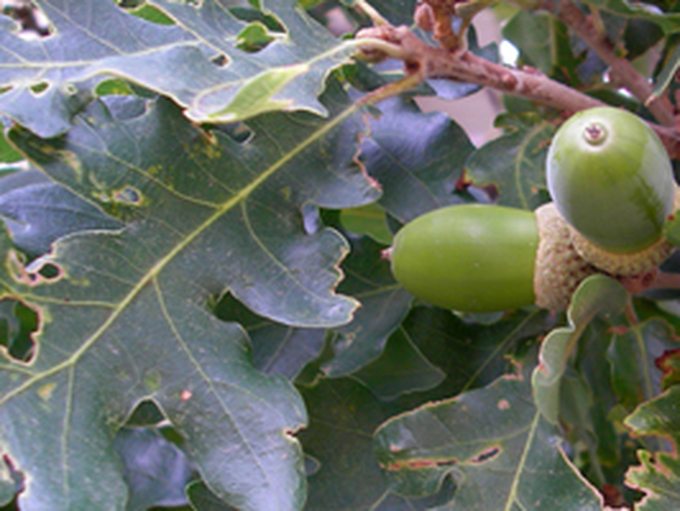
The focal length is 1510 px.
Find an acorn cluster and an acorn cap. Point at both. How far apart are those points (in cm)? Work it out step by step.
Acorn cluster: at (556, 233), depth ≈ 23.7 cm
Acorn cap: at (619, 259), depth ≈ 23.2 cm
Difference in the image plane ≈ 1.1 cm
Depth difference = 23.7 - 23.2 = 0.5 cm
Distance = √(difference in the image plane² + depth difference²) = √(1.1² + 0.5²) = 1.2 cm
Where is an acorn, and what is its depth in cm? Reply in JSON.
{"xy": [486, 259], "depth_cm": 23.4}
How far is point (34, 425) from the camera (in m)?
0.20
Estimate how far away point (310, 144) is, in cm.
23.3
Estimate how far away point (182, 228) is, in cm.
22.2
